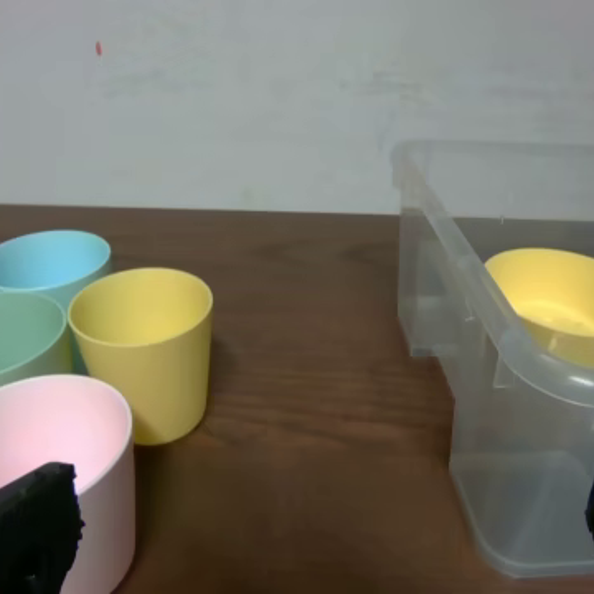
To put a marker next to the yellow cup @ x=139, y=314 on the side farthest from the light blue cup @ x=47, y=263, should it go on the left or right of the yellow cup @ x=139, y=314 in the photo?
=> Right.
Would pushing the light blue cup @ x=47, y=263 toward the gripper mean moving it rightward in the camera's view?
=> Yes.
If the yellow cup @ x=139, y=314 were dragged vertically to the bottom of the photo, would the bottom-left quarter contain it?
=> Yes.
